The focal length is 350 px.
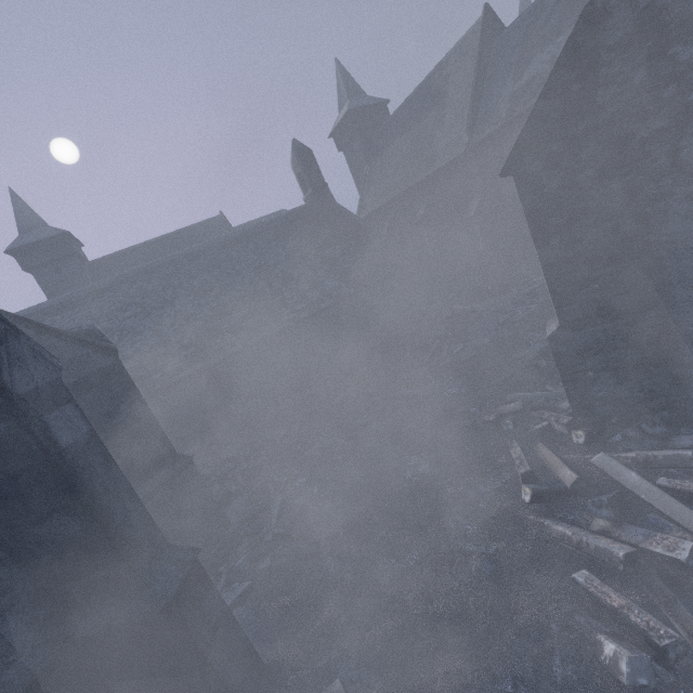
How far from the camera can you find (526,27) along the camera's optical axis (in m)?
16.6

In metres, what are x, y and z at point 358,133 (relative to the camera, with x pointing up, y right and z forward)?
(18.17, 1.06, 29.59)

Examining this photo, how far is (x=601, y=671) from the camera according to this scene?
327cm

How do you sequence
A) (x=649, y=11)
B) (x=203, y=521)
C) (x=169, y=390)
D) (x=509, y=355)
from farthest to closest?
(x=169, y=390), (x=509, y=355), (x=203, y=521), (x=649, y=11)

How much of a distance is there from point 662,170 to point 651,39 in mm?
1325

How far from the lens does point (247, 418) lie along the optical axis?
563 inches

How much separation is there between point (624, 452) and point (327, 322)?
14.3 meters

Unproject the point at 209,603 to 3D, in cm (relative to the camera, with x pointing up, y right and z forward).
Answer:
(-294, -157, 396)

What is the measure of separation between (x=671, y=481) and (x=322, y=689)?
5080 mm

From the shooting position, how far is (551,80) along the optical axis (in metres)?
4.21

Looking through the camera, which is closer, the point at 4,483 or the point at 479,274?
the point at 4,483

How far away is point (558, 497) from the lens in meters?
4.94

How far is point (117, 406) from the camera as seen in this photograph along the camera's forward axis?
20.6ft

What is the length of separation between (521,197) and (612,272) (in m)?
1.61

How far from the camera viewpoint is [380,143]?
28.6 meters

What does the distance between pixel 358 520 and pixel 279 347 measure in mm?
11832

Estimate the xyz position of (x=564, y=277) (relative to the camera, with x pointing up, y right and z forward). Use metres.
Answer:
(0.99, 3.15, 5.00)

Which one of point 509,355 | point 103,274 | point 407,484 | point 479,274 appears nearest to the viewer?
point 407,484

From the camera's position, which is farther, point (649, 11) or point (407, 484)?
point (407, 484)

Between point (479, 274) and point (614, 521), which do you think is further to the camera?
point (479, 274)

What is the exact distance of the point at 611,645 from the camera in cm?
322

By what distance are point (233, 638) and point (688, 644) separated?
4559 mm

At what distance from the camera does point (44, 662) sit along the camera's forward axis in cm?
329
